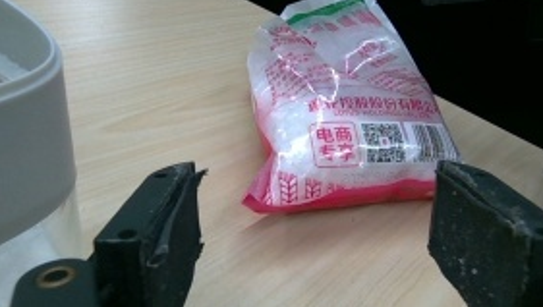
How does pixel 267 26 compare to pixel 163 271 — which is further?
pixel 267 26

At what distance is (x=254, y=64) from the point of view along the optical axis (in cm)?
27.7

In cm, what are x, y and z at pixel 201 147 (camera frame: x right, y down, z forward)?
(-4.1, -0.3, 25.3)

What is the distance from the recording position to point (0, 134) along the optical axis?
82 millimetres

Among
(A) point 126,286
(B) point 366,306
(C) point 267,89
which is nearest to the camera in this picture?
(A) point 126,286

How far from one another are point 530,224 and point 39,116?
0.321ft

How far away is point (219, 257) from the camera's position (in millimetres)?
188

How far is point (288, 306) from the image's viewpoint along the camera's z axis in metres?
0.175

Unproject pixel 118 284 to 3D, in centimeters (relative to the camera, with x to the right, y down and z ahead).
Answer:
(-2.5, 2.2, 7.0)

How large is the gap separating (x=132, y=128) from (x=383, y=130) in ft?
0.482

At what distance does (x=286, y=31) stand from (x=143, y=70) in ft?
0.374

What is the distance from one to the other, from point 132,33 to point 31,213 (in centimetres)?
30.1

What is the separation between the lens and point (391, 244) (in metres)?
0.218

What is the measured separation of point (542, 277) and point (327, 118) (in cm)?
15.0

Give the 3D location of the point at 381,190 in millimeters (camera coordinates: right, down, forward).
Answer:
(57, 19, 214)

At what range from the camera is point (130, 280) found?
69mm

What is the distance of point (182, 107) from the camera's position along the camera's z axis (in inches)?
11.26

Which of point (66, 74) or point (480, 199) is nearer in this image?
point (480, 199)

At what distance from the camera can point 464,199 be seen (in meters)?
0.087

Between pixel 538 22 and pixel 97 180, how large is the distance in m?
0.259

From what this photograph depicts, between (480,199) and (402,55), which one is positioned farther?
(402,55)

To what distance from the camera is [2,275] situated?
102 mm

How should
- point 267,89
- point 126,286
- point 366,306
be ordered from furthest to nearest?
point 267,89
point 366,306
point 126,286
